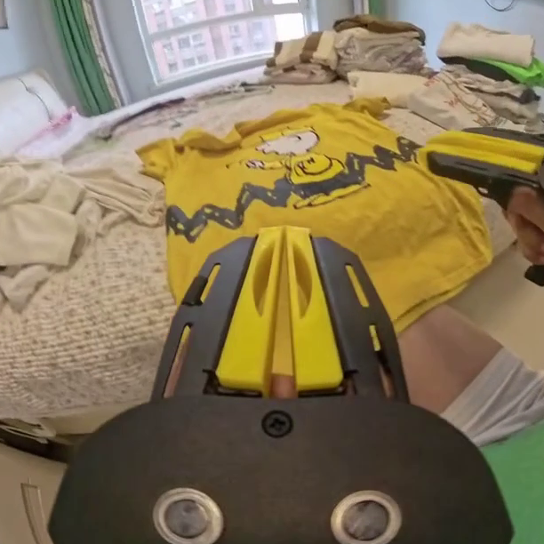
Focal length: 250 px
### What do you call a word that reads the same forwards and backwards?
A palindrome

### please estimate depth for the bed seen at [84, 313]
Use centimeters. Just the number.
36.3

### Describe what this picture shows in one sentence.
A yellow shirt with a cartoon print and a dark zigzag stripe lies spread out on a bed among other clothes, with two black and yellow grippers in view.

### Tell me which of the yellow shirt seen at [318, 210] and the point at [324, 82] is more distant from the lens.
point at [324, 82]

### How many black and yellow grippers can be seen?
There are two black and yellow grippers in view.

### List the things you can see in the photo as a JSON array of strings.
["bed", "yellow shirt", "folded clothes", "window", "green curtain", "black and yellow grippers", "hand"]

